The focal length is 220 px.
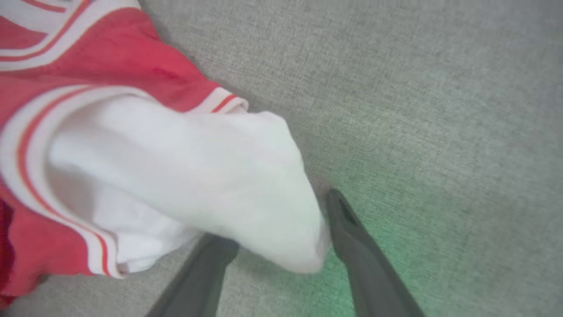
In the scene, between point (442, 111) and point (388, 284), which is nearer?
point (388, 284)

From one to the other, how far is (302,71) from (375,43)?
0.149ft

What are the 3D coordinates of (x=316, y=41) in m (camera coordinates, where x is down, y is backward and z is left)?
(-0.067, -0.125, -0.020)

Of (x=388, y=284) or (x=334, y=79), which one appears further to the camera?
(x=334, y=79)

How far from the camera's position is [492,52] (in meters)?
0.121

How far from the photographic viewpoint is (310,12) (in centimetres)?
12.7

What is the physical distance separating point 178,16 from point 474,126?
0.601 feet

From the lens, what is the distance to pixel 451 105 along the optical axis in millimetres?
119

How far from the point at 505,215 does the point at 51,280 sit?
282 mm

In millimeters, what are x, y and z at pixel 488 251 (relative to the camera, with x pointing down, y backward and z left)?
(50, -111, -111)

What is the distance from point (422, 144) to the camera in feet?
0.383

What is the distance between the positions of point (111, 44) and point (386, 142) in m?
0.151

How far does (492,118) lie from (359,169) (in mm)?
81

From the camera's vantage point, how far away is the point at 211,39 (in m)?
0.128

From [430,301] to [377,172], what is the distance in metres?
0.074

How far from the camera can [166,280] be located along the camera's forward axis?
0.416 ft

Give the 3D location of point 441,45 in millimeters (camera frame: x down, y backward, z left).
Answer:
(-64, -123, -92)

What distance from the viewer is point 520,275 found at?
110 millimetres

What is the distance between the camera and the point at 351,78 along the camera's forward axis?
12.2 centimetres

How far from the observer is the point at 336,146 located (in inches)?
4.65

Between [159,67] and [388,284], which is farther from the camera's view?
[159,67]
